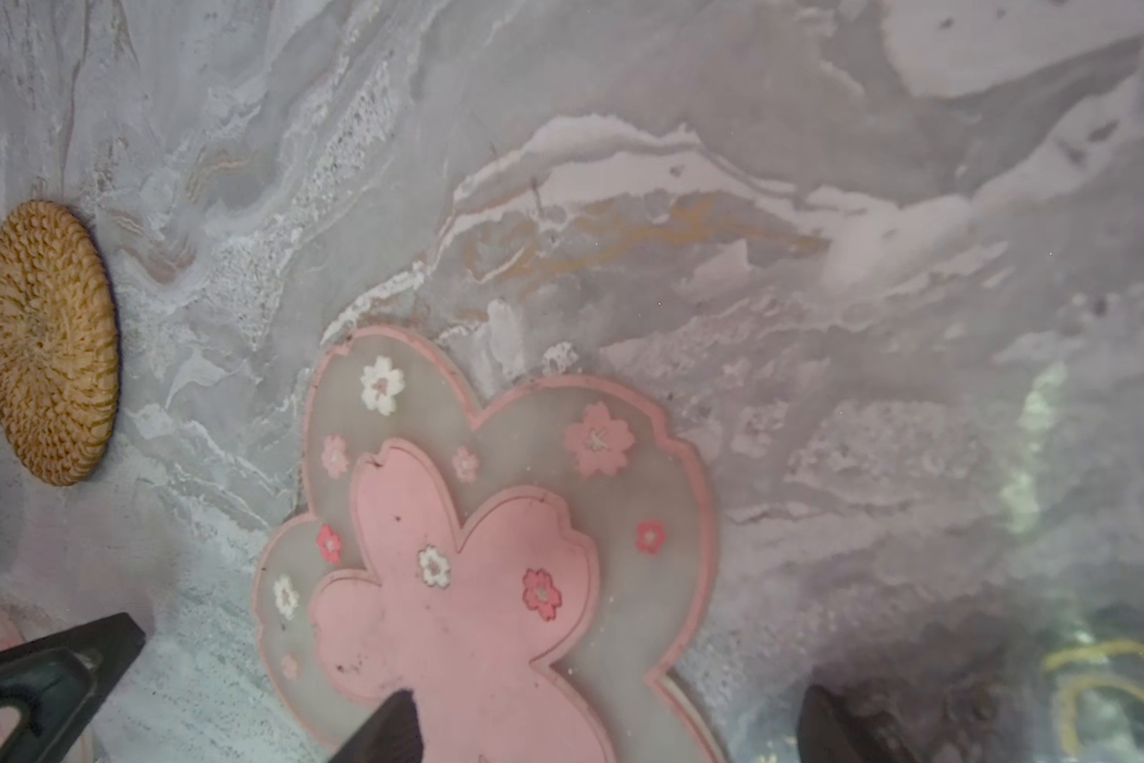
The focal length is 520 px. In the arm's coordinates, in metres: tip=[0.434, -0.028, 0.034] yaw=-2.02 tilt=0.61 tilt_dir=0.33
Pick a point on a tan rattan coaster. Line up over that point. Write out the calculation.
Tan rattan coaster: at (51, 311)
Where the gripper would land: (637, 669)
Gap right in the picture ≈ -0.247 m
Gap up in the picture ≈ 0.087 m
Picture right, in the arm's axes = (cos(yaw), sin(yaw)) = (cos(-2.02), sin(-2.02)) = (-0.434, -0.901)
Picture up, in the arm's axes = (-sin(yaw), cos(yaw)) = (0.901, -0.434)
Move = gap right · picture right + gap up · picture up = -0.247 · (-0.434, -0.901) + 0.087 · (0.901, -0.434) = (0.186, 0.185) m
Target = tip + move = (0.434, -0.028) + (0.186, 0.185) = (0.620, 0.157) m
Distance to move = √(0.186² + 0.185²) = 0.262 m
Lined up before the move (within 0.02 m)? 0.262 ≥ 0.02, so no
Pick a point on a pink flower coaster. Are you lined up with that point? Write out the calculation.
Pink flower coaster: at (489, 569)
Where the gripper would land: (637, 669)
Gap right in the picture ≈ -0.038 m
Gap up in the picture ≈ 0.015 m
Picture right, in the arm's axes = (cos(yaw), sin(yaw)) = (cos(-2.02), sin(-2.02)) = (-0.434, -0.901)
Picture up, in the arm's axes = (-sin(yaw), cos(yaw)) = (0.901, -0.434)
Move = gap right · picture right + gap up · picture up = -0.038 · (-0.434, -0.901) + 0.015 · (0.901, -0.434) = (0.030, 0.028) m
Target = tip + move = (0.434, -0.028) + (0.030, 0.028) = (0.464, 0.000) m
Distance to move = √(0.030² + 0.028²) = 0.041 m
Lined up (within 0.02 m)? 0.041 ≥ 0.02, so no
